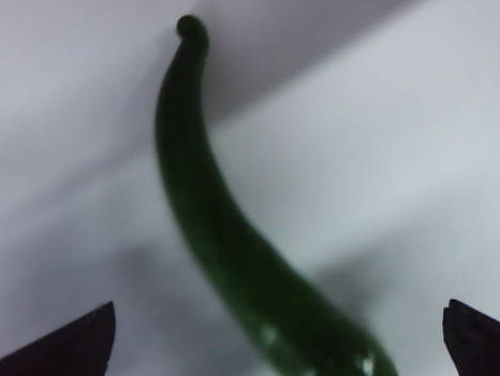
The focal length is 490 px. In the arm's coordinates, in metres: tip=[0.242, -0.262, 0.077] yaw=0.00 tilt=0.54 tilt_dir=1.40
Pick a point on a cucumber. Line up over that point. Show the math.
Cucumber: pixel (264, 273)
Where the gripper would land: (273, 316)
Offset right in the picture ≈ -0.002 m
Offset up in the picture ≈ 0.014 m
Picture right, in the arm's axes = (cos(yaw), sin(yaw)) = (cos(0.00), sin(0.00)) = (1.000, 0.000)
Picture up, in the arm's axes = (-sin(yaw), cos(yaw)) = (0.000, 1.000)
Move = offset right × picture right + offset up × picture up = -0.002 × (1.000, 0.000) + 0.014 × (0.000, 1.000) = (-0.002, 0.014) m
Goal = tip + move = (0.242, -0.262) + (-0.002, 0.014) = (0.240, -0.248) m
Distance to move = √((-0.002)² + 0.014²) = 0.014 m
Lined up already (within 0.02 m)? 0.014 < 0.02, so yes
